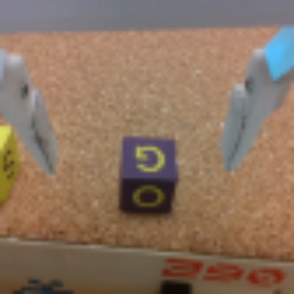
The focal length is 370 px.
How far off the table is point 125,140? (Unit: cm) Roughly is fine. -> 4 centimeters.
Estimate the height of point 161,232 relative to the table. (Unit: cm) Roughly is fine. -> 0 centimeters.
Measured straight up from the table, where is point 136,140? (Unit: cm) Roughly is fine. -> 4 centimeters.
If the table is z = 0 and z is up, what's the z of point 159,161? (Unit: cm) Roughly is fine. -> 3 centimeters.
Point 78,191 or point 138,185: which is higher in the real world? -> Point 138,185.
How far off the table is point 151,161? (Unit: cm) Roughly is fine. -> 3 centimeters.
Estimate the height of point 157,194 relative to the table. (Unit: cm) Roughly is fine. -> 2 centimeters.
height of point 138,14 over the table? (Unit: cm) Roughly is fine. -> 3 centimeters.
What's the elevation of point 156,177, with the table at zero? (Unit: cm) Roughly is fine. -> 3 centimeters.
